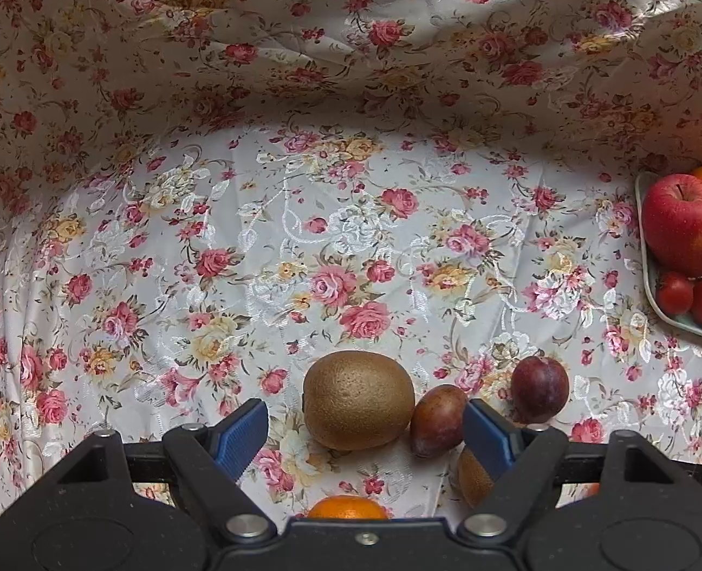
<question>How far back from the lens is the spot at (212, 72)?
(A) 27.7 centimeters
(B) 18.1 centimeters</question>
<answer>A</answer>
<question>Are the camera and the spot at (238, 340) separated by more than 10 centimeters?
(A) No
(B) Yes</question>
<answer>B</answer>
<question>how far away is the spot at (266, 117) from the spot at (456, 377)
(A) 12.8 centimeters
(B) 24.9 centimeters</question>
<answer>B</answer>
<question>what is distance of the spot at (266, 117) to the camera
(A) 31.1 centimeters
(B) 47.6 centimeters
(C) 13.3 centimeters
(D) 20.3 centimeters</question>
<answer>A</answer>
